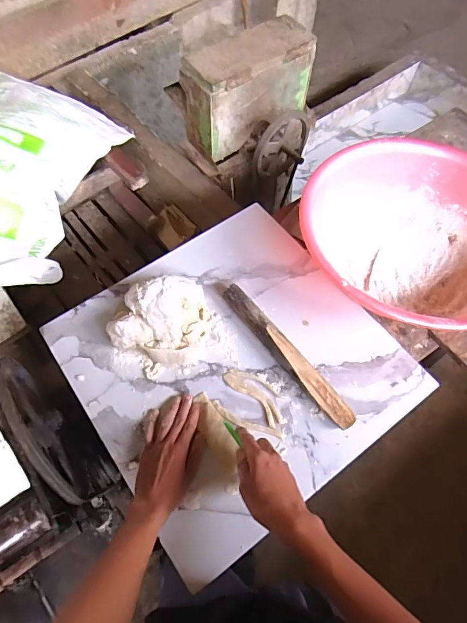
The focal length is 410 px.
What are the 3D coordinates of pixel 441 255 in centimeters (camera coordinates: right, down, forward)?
(41.3, -11.0, 81.7)

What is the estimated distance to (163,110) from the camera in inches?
69.25

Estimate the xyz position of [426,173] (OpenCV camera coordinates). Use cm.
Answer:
(39.0, -27.9, 83.1)

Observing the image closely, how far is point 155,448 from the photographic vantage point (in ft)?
2.000

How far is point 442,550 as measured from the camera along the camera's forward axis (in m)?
1.307

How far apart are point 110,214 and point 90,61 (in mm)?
609

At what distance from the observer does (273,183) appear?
1.337 meters

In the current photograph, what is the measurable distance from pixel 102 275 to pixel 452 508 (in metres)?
1.367

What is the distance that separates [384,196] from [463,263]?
8.08 inches

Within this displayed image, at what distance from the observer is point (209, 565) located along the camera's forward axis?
0.563 m

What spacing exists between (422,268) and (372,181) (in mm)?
205

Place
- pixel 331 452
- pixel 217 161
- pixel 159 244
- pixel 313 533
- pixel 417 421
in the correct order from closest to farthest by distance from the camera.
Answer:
pixel 313 533, pixel 331 452, pixel 217 161, pixel 159 244, pixel 417 421

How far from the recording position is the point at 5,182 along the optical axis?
0.962 meters

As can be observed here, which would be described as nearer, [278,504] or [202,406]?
[278,504]

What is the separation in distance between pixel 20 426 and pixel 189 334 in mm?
283

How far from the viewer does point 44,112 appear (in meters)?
1.023

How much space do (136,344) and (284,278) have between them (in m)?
0.299

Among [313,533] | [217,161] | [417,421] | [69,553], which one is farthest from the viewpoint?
[417,421]

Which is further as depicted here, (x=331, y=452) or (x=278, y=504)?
(x=331, y=452)

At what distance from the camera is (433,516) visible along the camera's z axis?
1356 millimetres

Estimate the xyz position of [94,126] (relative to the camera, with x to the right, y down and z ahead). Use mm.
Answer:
(-377, -500, 1116)

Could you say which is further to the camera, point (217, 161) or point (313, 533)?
point (217, 161)

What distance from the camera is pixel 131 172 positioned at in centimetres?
113.7
